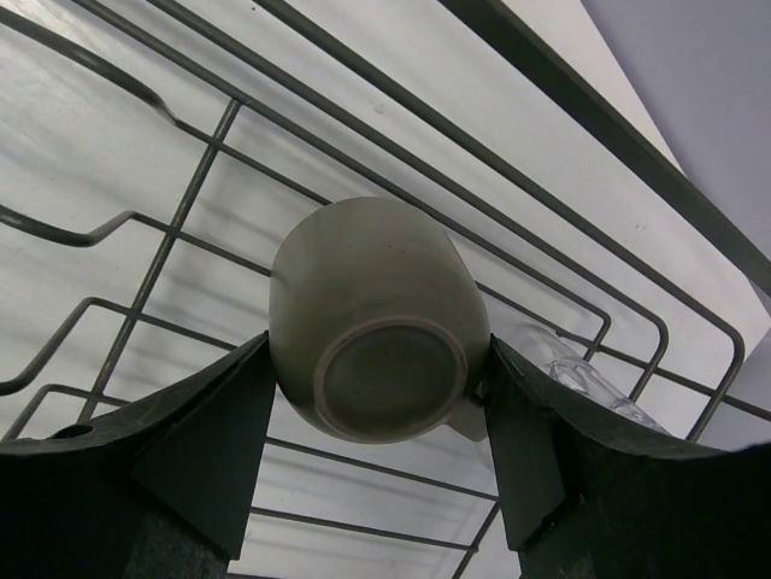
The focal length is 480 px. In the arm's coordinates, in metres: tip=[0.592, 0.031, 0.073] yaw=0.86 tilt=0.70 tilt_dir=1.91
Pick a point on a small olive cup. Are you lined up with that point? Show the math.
Small olive cup: pixel (377, 320)
Going straight down, the gripper lands at: (378, 346)
Offset right in the image ≈ -0.011 m
Offset up in the image ≈ 0.020 m
Image right, in the arm's axes = (cos(yaw), sin(yaw)) = (cos(0.86), sin(0.86)) = (0.652, 0.758)
Image up, in the arm's axes = (-sin(yaw), cos(yaw)) = (-0.758, 0.652)
Move = offset right × image right + offset up × image up = -0.011 × (0.652, 0.758) + 0.020 × (-0.758, 0.652) = (-0.022, 0.005) m
Target = tip + move = (0.592, 0.031) + (-0.022, 0.005) = (0.570, 0.036) m
Distance to move = √((-0.022)² + 0.005²) = 0.023 m
Lined up (within 0.02 m)? 0.023 ≥ 0.02, so no
